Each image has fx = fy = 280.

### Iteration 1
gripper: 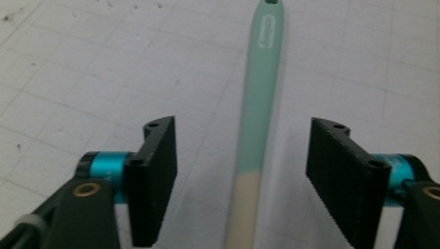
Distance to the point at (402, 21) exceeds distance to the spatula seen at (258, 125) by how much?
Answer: 0.034 meters
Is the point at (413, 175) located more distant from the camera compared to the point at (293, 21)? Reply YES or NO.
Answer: NO
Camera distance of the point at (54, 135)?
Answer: 0.124 meters

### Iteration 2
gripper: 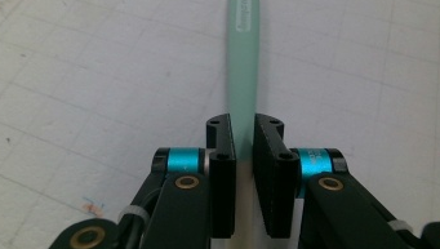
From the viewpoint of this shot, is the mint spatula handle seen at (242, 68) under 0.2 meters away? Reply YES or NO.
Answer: YES
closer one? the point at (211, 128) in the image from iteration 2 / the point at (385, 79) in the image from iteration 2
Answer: the point at (211, 128) in the image from iteration 2
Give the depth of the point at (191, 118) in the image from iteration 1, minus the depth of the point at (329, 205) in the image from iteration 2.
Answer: 0.067 meters
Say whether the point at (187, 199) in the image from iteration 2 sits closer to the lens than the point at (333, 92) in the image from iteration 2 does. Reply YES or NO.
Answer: YES
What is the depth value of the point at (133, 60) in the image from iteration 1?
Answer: 0.144 meters
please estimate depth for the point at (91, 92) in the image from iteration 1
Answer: 0.135 meters
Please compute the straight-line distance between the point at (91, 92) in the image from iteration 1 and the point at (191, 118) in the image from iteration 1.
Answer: 0.052 meters
